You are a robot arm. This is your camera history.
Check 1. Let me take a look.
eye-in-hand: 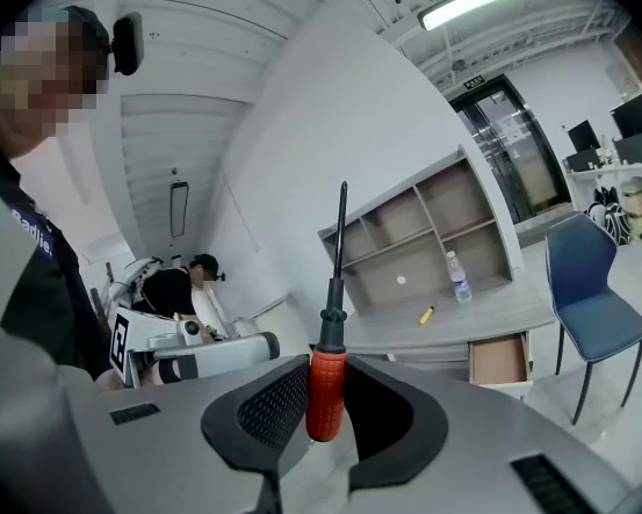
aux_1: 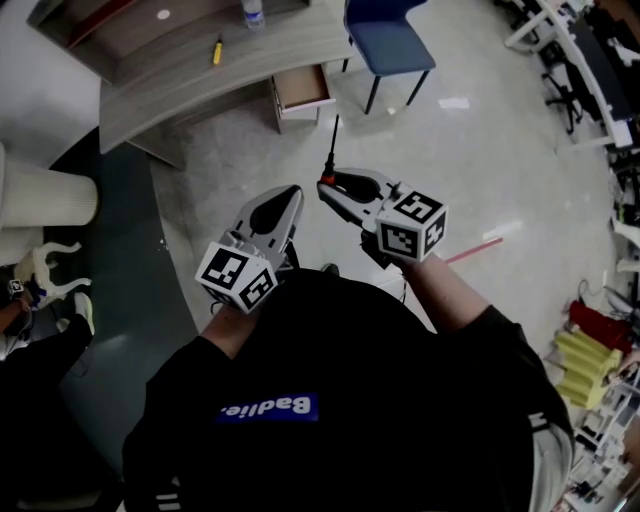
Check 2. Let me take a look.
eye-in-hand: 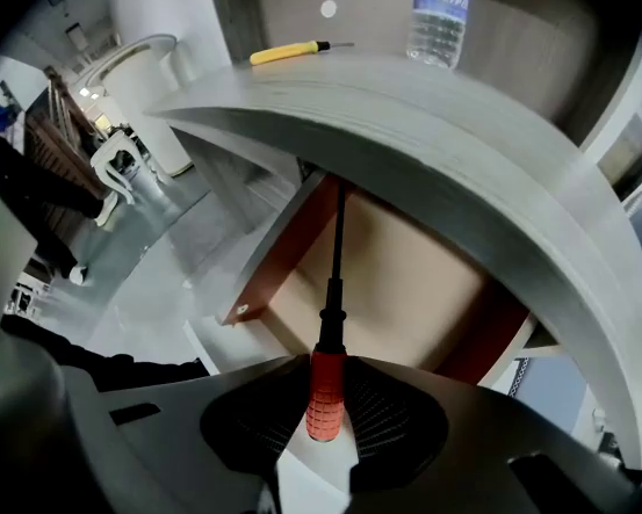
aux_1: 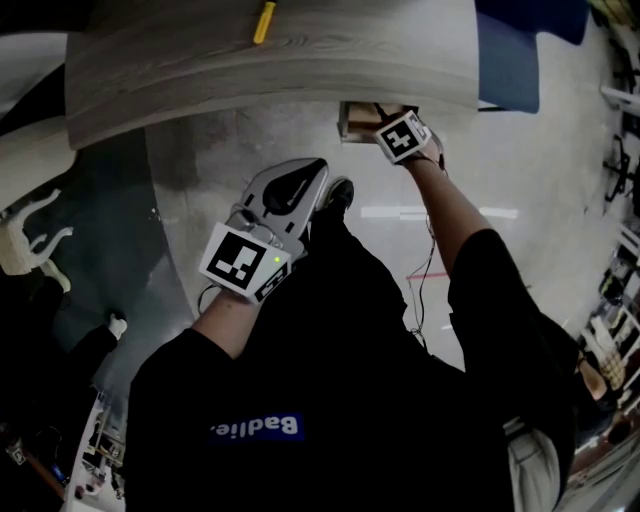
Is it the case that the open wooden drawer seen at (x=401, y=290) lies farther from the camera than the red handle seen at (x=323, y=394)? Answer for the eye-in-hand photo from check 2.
yes
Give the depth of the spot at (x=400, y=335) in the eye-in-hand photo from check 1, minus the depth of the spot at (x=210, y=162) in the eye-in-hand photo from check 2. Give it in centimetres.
14.5 cm
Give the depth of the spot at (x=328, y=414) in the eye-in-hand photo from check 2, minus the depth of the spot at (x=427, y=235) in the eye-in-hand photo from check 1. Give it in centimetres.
-72.1 cm
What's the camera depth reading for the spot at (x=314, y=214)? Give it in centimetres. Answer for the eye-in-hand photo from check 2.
14.9 cm
